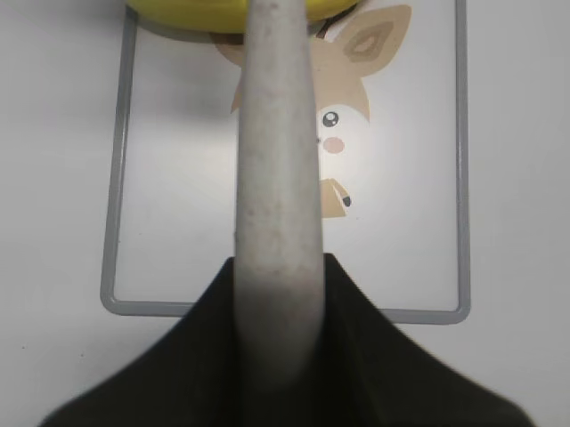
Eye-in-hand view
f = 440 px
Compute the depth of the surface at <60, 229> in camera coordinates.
About 10.5 inches
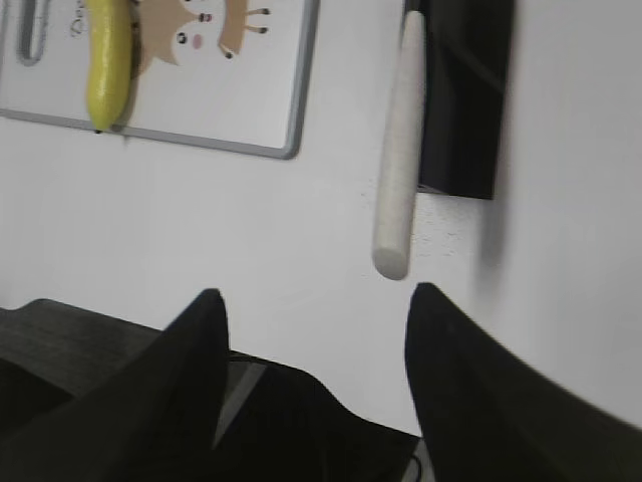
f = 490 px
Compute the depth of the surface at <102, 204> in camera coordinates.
About 19.6 inches
